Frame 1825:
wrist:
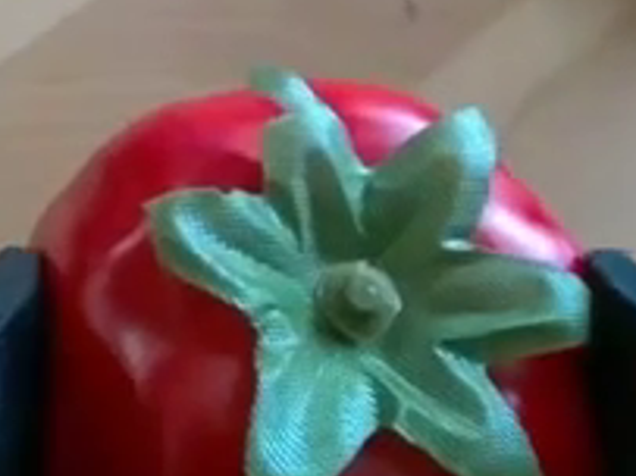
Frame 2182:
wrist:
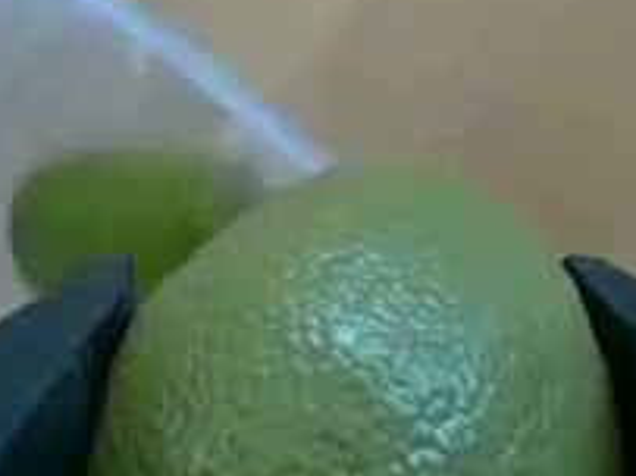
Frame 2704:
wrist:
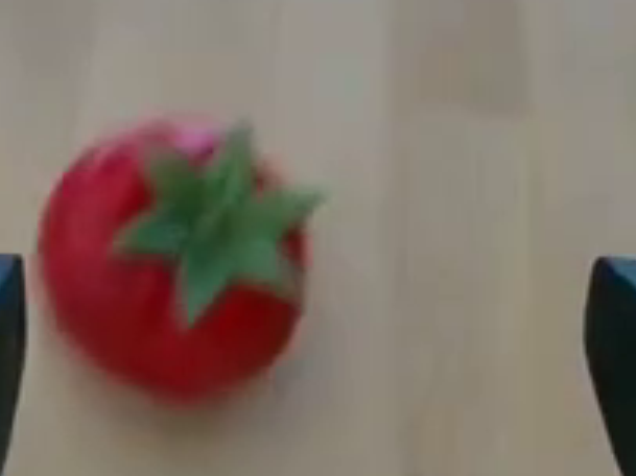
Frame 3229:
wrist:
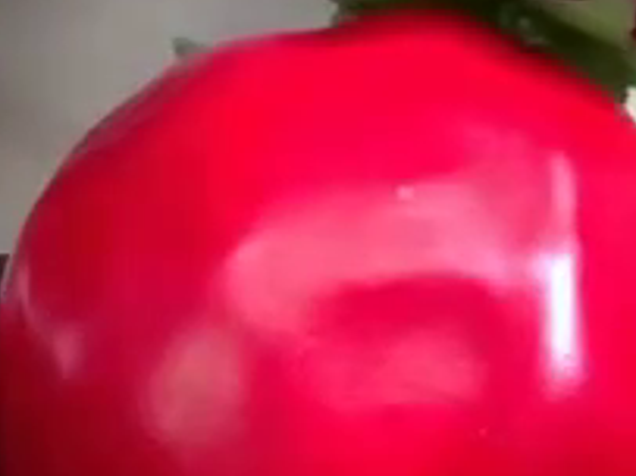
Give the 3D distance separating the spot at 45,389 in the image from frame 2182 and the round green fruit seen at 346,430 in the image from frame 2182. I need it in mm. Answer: 22
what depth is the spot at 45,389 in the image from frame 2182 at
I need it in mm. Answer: 76
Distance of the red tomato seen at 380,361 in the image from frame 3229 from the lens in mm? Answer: 70
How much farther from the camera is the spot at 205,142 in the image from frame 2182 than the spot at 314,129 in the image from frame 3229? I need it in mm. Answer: 190
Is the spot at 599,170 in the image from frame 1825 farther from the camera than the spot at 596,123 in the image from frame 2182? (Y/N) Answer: N
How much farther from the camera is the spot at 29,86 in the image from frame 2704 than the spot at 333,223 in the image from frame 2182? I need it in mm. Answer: 213
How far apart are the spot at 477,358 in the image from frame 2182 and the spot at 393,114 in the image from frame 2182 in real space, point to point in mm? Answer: 180
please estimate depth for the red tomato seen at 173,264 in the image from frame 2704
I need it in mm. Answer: 237
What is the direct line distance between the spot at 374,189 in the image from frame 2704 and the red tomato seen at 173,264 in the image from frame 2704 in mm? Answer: 90
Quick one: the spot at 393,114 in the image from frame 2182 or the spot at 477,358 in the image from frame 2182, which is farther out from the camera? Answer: spot at 393,114 in the image from frame 2182
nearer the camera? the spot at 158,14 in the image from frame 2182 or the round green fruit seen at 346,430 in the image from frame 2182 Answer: round green fruit seen at 346,430 in the image from frame 2182
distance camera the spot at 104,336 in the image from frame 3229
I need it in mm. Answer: 74
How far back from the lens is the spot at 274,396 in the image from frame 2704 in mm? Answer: 282
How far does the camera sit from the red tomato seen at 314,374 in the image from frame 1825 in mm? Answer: 88
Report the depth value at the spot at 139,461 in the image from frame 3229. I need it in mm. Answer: 73
